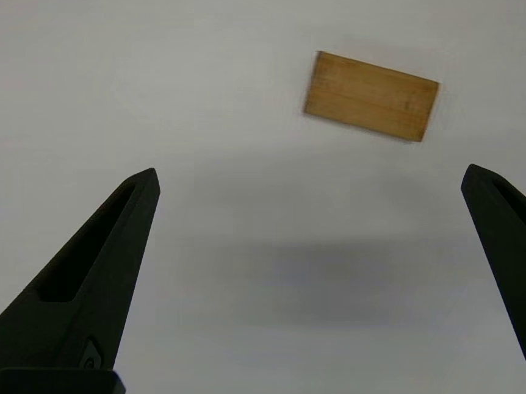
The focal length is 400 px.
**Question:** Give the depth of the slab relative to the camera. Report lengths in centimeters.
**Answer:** The camera is 20.5 centimetres from the slab.

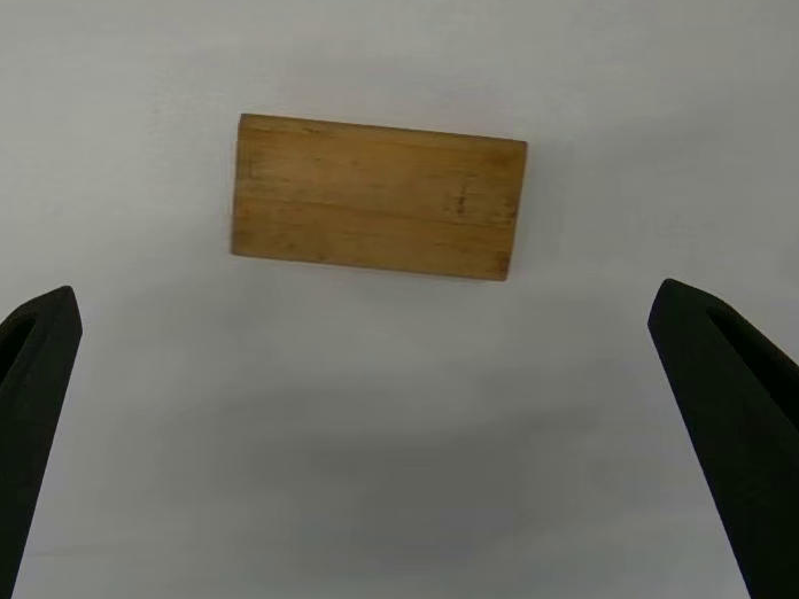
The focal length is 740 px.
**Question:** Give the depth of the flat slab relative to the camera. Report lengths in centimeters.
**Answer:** The camera is 17.4 centimetres from the flat slab.

